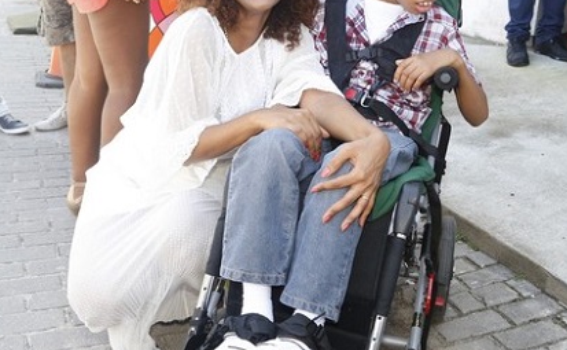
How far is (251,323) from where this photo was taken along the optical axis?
2343 mm

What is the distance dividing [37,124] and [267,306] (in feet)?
11.5

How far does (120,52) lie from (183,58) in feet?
3.14

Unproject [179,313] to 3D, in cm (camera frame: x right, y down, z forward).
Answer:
(-38, 50, 300)

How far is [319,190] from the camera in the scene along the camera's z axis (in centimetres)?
247

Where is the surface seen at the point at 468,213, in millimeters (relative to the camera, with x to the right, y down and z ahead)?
(873, 181, 3853)

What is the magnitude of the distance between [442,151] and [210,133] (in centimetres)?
92

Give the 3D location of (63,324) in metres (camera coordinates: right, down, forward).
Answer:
(-0.84, 0.58, 3.22)

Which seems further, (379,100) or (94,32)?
(94,32)

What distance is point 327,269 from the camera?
2.40m

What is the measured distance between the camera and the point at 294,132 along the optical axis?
2.57 metres

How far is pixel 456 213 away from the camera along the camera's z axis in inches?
153

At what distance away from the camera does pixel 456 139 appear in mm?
4656

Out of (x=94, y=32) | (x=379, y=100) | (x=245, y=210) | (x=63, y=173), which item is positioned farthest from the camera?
(x=63, y=173)

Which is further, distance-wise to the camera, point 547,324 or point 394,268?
point 547,324

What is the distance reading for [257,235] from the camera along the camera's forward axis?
2.40 metres

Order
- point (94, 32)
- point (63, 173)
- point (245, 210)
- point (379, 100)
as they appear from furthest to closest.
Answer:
1. point (63, 173)
2. point (94, 32)
3. point (379, 100)
4. point (245, 210)

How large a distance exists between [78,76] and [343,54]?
1.45 metres

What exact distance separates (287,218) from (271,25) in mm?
816

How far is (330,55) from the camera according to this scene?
9.86 feet

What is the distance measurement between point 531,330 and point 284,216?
50.0 inches

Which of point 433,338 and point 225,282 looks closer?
point 225,282

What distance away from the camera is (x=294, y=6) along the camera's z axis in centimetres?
293
